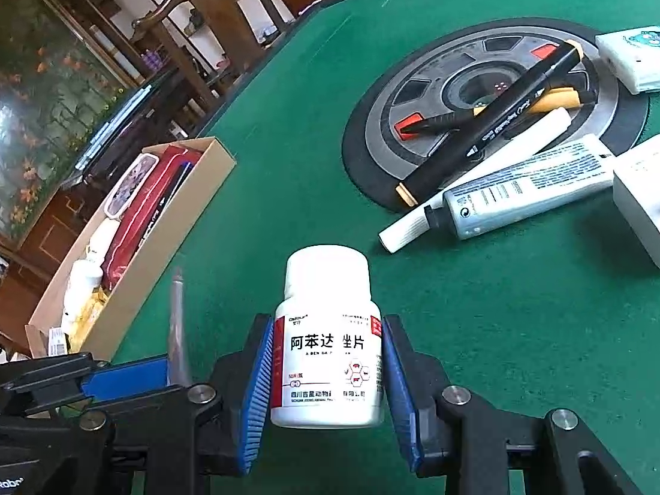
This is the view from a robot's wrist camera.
The white pill bottle has a width of 3 cm.
The white pill bottle sits 10 cm from the camera.
